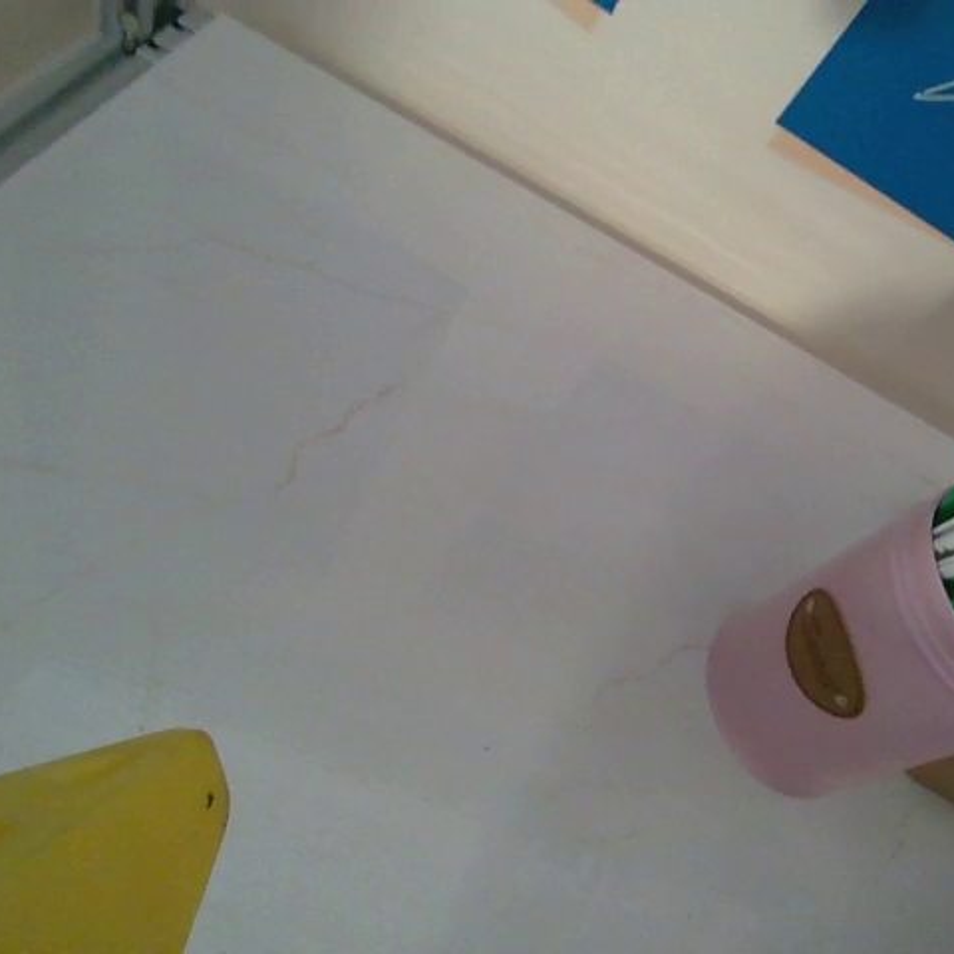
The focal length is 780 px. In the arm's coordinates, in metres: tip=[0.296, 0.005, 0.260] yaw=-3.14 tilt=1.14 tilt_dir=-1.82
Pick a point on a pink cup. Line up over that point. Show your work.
Pink cup: pixel (855, 676)
Going straight down, the gripper lands at: (270, 946)
Error right in the image ≈ 0.200 m
Error up in the image ≈ 0.099 m
Image right, in the arm's axes = (cos(yaw), sin(yaw)) = (cos(-3.14), sin(-3.14)) = (-1.000, -0.002)
Image up, in the arm's axes = (-sin(yaw), cos(yaw)) = (0.002, -1.000)
Move = error right × image right + error up × image up = 0.200 × (-1.000, -0.002) + 0.099 × (0.002, -1.000) = (-0.200, -0.099) m
Goal = tip + move = (0.296, 0.005) + (-0.200, -0.099) = (0.096, -0.094) m
Distance to move = √((-0.200)² + (-0.099)²) = 0.223 m
Lined up to begin with (within 0.02 m)? 0.223 ≥ 0.02, so no
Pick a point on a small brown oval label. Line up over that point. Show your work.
Small brown oval label: pixel (819, 646)
Going straight down, the gripper lands at: (270, 946)
Error right in the image ≈ 0.194 m
Error up in the image ≈ 0.116 m
Image right, in the arm's axes = (cos(yaw), sin(yaw)) = (cos(-3.14), sin(-3.14)) = (-1.000, -0.002)
Image up, in the arm's axes = (-sin(yaw), cos(yaw)) = (0.002, -1.000)
Move = error right × image right + error up × image up = 0.194 × (-1.000, -0.002) + 0.116 × (0.002, -1.000) = (-0.194, -0.116) m
Goal = tip + move = (0.296, 0.005) + (-0.194, -0.116) = (0.102, -0.111) m
Distance to move = √((-0.194)² + (-0.116)²) = 0.226 m
Lined up to begin with (within 0.02 m)? 0.226 ≥ 0.02, so no
